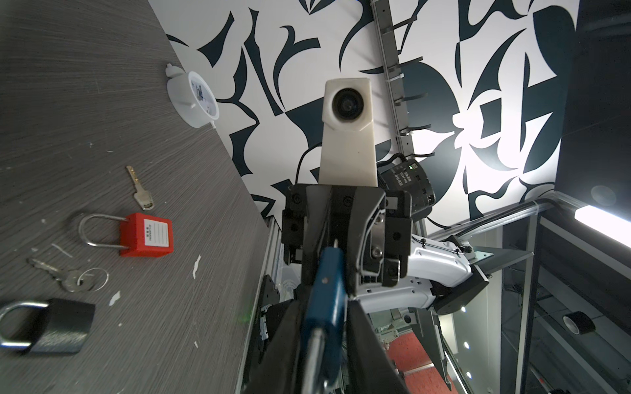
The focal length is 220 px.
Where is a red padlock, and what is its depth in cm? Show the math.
Pixel: (145, 231)
Opposite edges: (125, 256), (126, 217)
Size in the image = sqrt((126 - 125)^2 + (256 - 217)^2) = 39 px
Real size ≈ 3.7 cm
Depth = focal length * real size / size in the image = 220 * 3.7 / 39 = 20.9 cm
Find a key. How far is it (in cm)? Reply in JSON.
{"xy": [143, 197], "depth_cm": 26.2}
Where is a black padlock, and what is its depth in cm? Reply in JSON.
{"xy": [64, 319], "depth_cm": 15.8}
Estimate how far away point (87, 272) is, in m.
0.189
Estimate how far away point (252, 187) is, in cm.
64.9
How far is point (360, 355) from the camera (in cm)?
6.5
